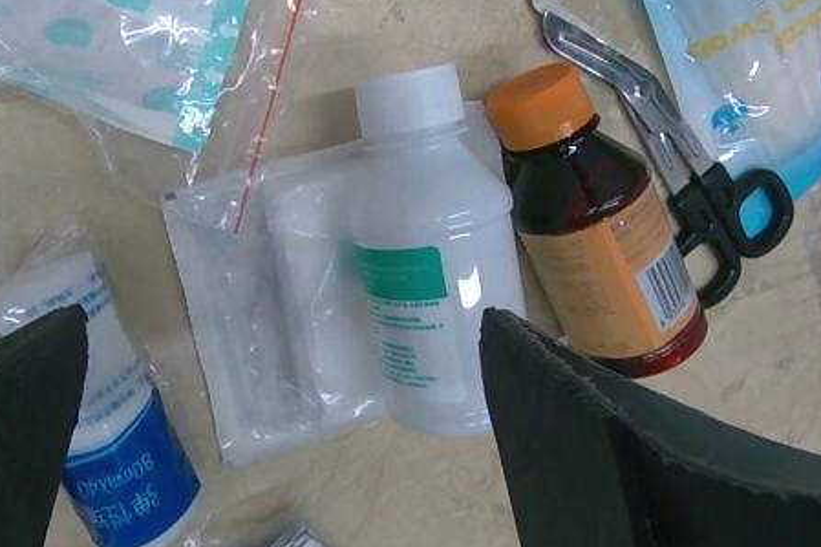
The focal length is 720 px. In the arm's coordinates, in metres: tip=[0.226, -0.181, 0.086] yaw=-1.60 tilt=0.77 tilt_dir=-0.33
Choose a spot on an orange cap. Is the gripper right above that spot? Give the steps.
Orange cap: pixel (542, 107)
Going straight down, the gripper lands at: (223, 259)
Offset right in the picture ≈ 0.089 m
Offset up in the picture ≈ 0.047 m
Picture right, in the arm's axes = (cos(yaw), sin(yaw)) = (cos(-1.60), sin(-1.60)) = (-0.029, -1.000)
Picture up, in the arm's axes = (-sin(yaw), cos(yaw)) = (1.000, -0.029)
Move = offset right × picture right + offset up × picture up = 0.089 × (-0.029, -1.000) + 0.047 × (1.000, -0.029) = (0.044, -0.090) m
Target = tip + move = (0.226, -0.181) + (0.044, -0.090) = (0.270, -0.271) m
Distance to move = √(0.044² + (-0.090)²) = 0.100 m
Lined up (within 0.02 m)? 0.100 ≥ 0.02, so no
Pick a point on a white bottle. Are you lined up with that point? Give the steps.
White bottle: pixel (432, 213)
Going straight down, the gripper lands at: (223, 259)
Offset right in the picture ≈ 0.046 m
Offset up in the picture ≈ 0.018 m
Picture right, in the arm's axes = (cos(yaw), sin(yaw)) = (cos(-1.60), sin(-1.60)) = (-0.029, -1.000)
Picture up, in the arm's axes = (-sin(yaw), cos(yaw)) = (1.000, -0.029)
Move = offset right × picture right + offset up × picture up = 0.046 × (-0.029, -1.000) + 0.018 × (1.000, -0.029) = (0.017, -0.047) m
Target = tip + move = (0.226, -0.181) + (0.017, -0.047) = (0.243, -0.228) m
Distance to move = √(0.017² + (-0.047)²) = 0.050 m
Lined up (within 0.02 m)? 0.050 ≥ 0.02, so no
